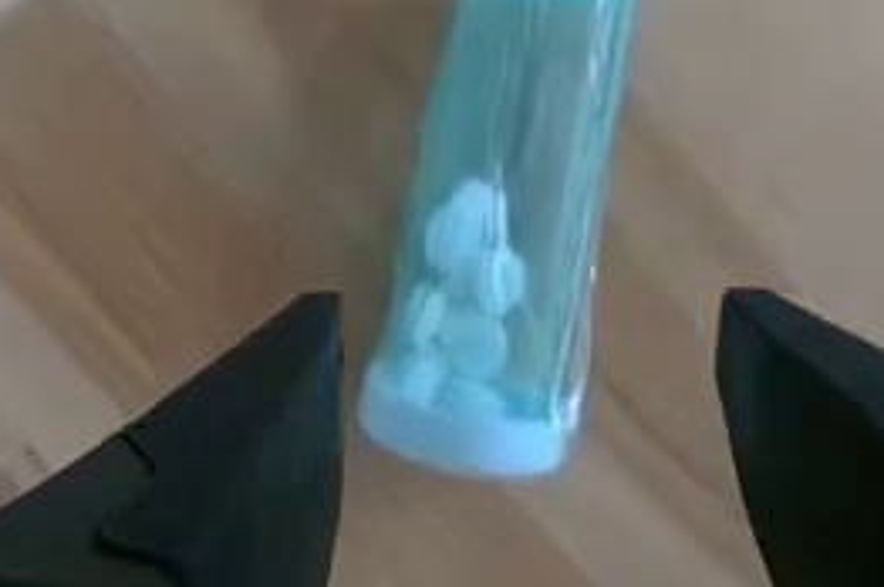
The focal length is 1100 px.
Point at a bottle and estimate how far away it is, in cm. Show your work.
Location: (480, 362)
Edge pixels: (412, 191), (600, 233)
Size in pixels = sqrt((600 - 412)^2 + (233 - 191)^2) = 193 px
Actual size ≈ 2.6 cm
Depth = focal length * actual size / size in pixels = 1100 * 2.6 / 193 = 14.8 cm
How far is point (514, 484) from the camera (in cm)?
15.8
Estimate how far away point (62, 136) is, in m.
0.145
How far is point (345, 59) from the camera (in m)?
0.149
